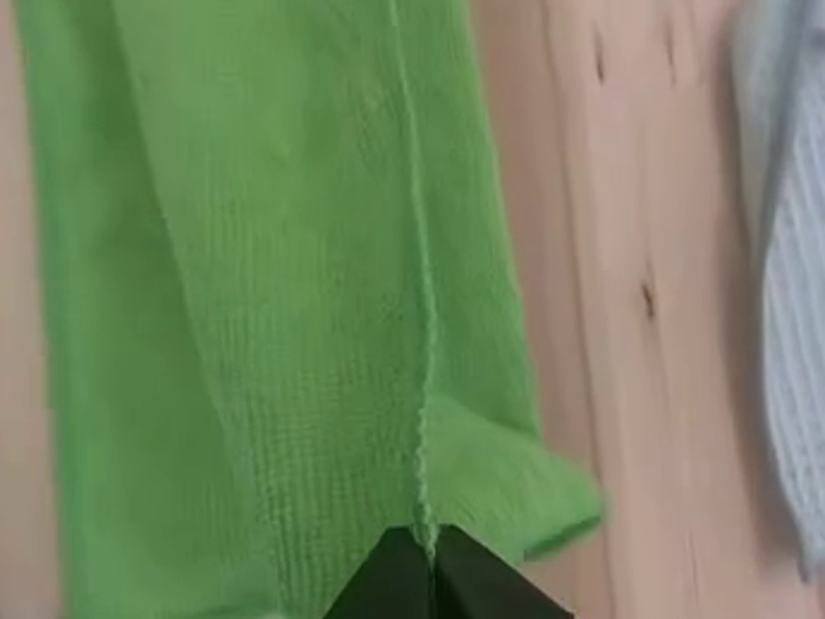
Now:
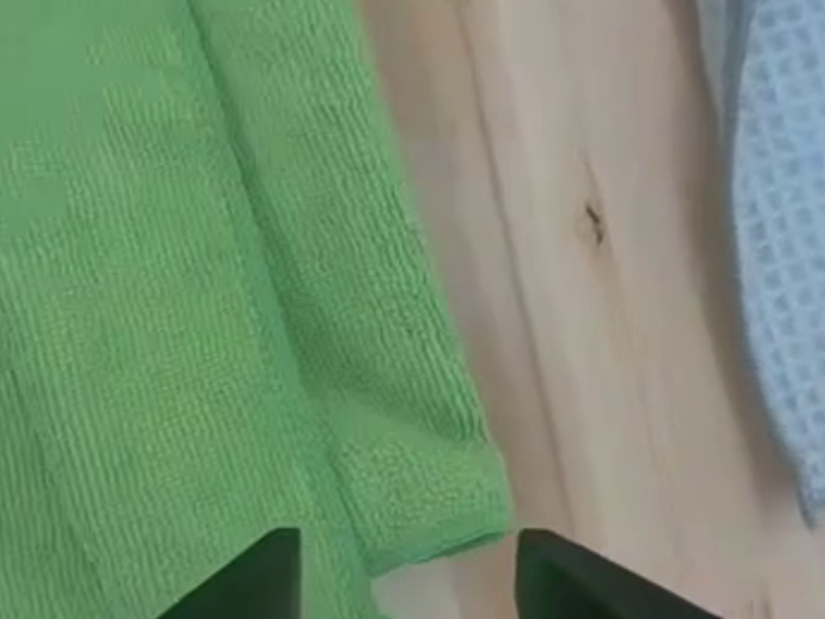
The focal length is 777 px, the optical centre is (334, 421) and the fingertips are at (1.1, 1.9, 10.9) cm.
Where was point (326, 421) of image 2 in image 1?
[432, 432]
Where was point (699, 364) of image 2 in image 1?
[721, 434]
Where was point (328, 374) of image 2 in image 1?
[442, 390]
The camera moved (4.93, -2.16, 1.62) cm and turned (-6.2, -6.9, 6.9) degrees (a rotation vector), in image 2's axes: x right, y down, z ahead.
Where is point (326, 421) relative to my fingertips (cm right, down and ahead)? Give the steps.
Same point in image 1: (432, 432)
Lens distortion: small
With the camera's turn undone = (432, 432) rotated by (6.2, 6.9, -6.9) degrees = (525, 329)
Shift in x = 525 - 326 = 199 px
Pixels from centre = 525 - 334 = 191 px
Depth = (focal length * move right - pixels from centre * move ahead) / shift = (777 * 4.93 - 191 * 1.62) / 199 = (3830.61 - 309.42) / 199 = 3521.19 / 199 = 17.7 cm
Right of the camera = (x - centre x) * depth / focal length = (326 - 334) * 17.7 / 777 = -0.2 cm
Down from the camera = (y - centre y) * depth / focal length = (421 - 421) * 17.7 / 777 = 0.0 cm
From the fingertips = (right, down, depth) - fingertips = (-0.2, 0.0, 17.7) - (1.1, 1.9, 10.9) = (-1.3, -1.9, 6.8) cm
Between the fingers? no
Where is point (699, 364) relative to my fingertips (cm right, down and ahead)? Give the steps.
Same point in image 1: (721, 434)
Lens distortion: small
With the camera's turn undone = (721, 434) rotated by (6.2, 6.9, -6.9) degrees = (843, 291)
Shift in x = 843 - 699 = 144 px
Pixels from centre = 843 - 334 = 509 px
Depth = (focal length * move right - pixels from centre * move ahead) / shift = (777 * 4.93 - 509 * 1.62) / 144 = (3830.61 - 824.58) / 144 = 3006.03 / 144 = 20.9 cm
Right of the camera = (x - centre x) * depth / focal length = (699 - 334) * 20.9 / 777 = 9.8 cm
Down from the camera = (y - centre y) * depth / focal length = (364 - 421) * 20.9 / 777 = -1.5 cm
From the fingertips = (right, down, depth) - fingertips = (9.8, -1.5, 20.9) - (1.1, 1.9, 10.9) = (8.7, -3.4, 10.0) cm
Between the fingers? no
